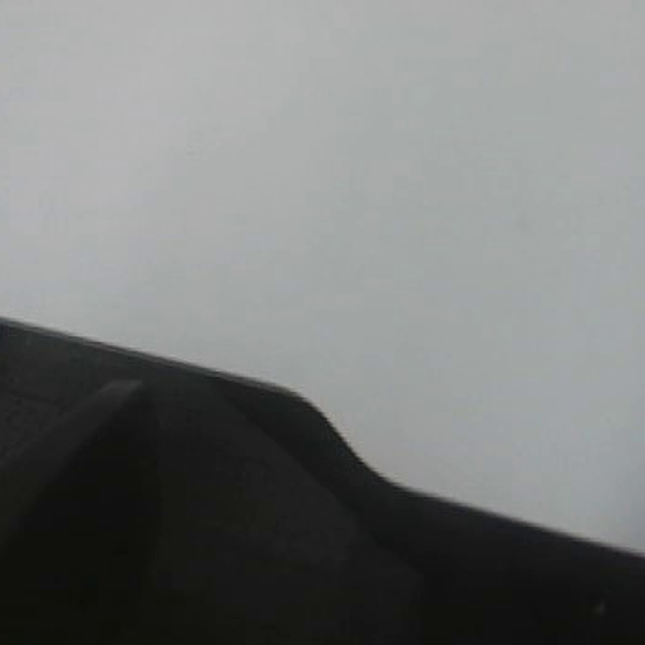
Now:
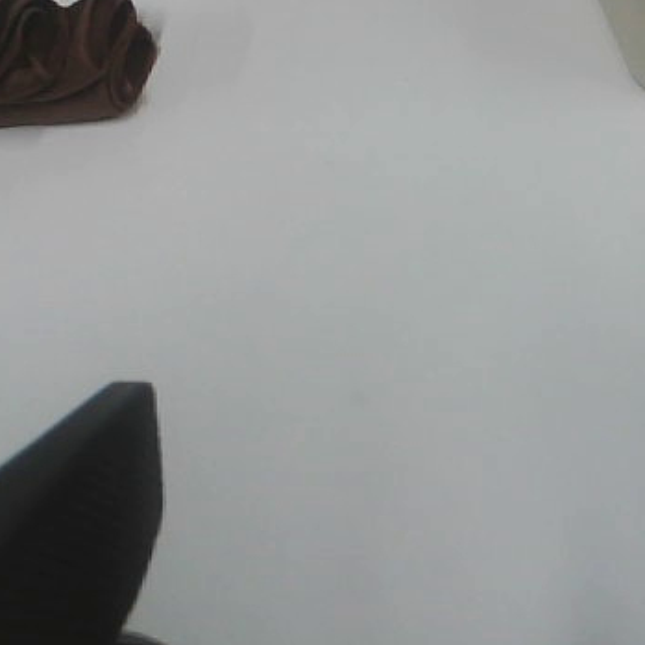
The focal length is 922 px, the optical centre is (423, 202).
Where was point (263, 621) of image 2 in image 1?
[404, 411]
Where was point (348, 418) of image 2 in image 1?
[509, 244]
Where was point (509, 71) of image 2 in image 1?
out of view
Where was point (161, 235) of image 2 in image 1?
[354, 17]
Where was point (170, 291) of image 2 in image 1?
[356, 78]
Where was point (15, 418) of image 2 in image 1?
[204, 176]
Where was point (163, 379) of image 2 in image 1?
[340, 167]
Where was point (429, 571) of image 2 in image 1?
[562, 404]
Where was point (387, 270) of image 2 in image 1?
[574, 99]
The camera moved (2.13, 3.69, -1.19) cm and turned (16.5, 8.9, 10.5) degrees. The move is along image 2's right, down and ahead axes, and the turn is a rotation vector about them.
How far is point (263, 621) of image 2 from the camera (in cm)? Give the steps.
Same point in image 1: (404, 411)
Lens distortion: small
Corrected for the turn = (404, 411) rotated by (-16.5, -8.9, -10.5) degrees = (318, 737)
Disparity in y = 737 − 621 = 116 px
Pixels from centre = 737 − 202 = 535 px
Depth = (focal length × move down − pixels from centre × move ahead) / disparity = (922 × 3.69 − 535 × (-1.19)) / 116 = (3402.18 − (-636.65)) / 116 = 4038.83 / 116 = 34.8 cm
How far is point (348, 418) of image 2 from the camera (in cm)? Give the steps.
Same point in image 1: (509, 244)
Lens distortion: small
Corrected for the turn = (509, 244) rotated by (-16.5, -8.9, -10.5) degrees = (398, 516)
Disparity in y = 516 − 418 = 98 px
Pixels from centre = 516 − 202 = 314 px
Depth = (focal length × move down − pixels from centre × move ahead) / disparity = (922 × 3.69 − 314 × (-1.19)) / 98 = (3402.18 − (-373.66)) / 98 = 3775.84 / 98 = 38.5 cm
